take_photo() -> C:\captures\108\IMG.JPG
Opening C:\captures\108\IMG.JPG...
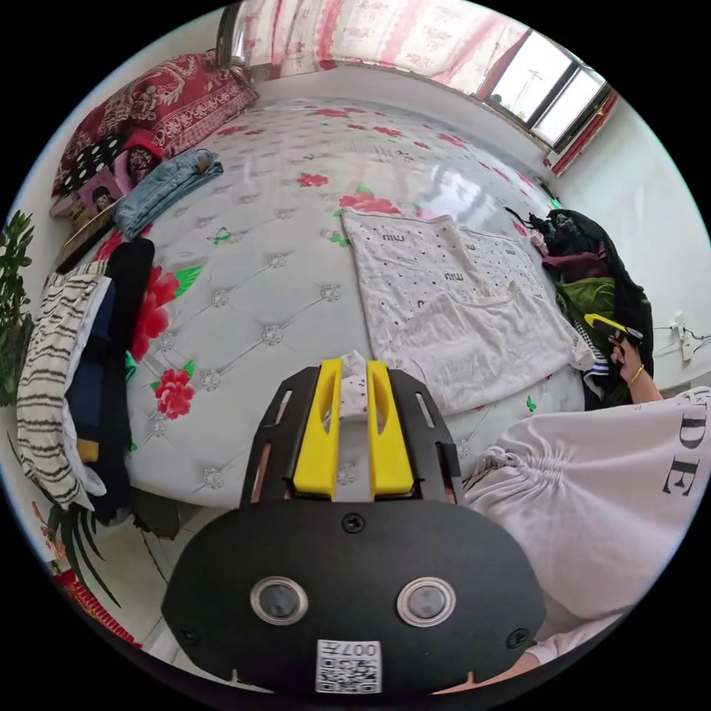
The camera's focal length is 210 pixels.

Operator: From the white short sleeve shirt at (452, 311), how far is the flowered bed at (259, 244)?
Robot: 410 millimeters
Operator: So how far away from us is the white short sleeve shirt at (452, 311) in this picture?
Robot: 387 millimeters
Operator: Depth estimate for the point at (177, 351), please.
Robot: 276 millimeters
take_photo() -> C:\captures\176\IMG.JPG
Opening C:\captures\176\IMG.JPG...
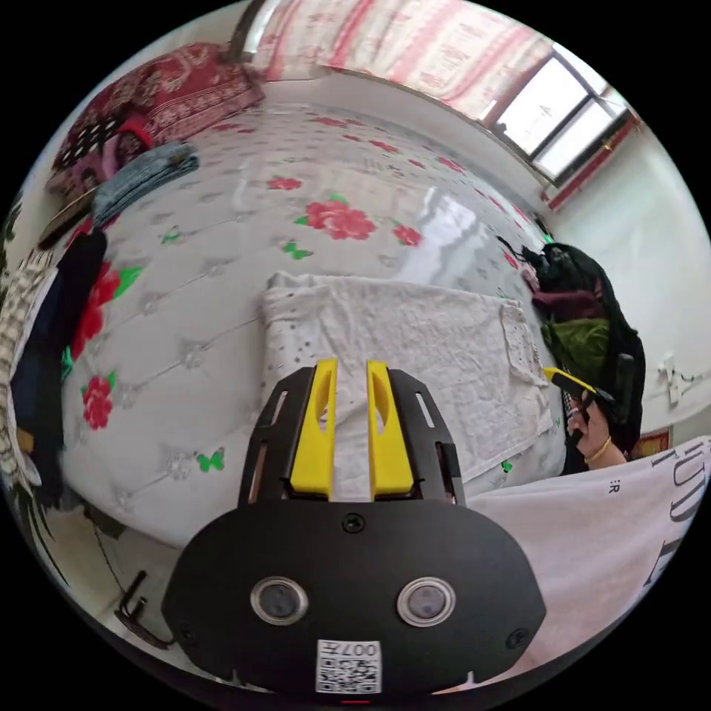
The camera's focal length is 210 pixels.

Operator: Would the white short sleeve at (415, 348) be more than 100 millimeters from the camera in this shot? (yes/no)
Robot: yes
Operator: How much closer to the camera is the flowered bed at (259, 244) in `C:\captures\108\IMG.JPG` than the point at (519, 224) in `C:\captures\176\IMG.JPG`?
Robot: 607 millimeters
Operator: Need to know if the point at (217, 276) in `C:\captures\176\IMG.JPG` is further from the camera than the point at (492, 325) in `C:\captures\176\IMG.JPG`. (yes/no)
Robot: no
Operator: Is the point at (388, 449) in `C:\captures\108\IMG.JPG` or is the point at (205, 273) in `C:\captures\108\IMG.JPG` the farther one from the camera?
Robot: the point at (205, 273) in `C:\captures\108\IMG.JPG`
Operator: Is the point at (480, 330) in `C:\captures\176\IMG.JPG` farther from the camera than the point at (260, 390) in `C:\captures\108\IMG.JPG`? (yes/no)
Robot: yes
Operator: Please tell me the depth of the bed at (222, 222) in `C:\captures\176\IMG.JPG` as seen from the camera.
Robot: 298 millimeters
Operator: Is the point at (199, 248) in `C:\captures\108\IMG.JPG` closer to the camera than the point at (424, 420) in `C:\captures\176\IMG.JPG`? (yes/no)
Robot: no
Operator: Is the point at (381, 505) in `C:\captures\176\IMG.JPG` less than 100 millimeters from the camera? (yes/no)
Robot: yes
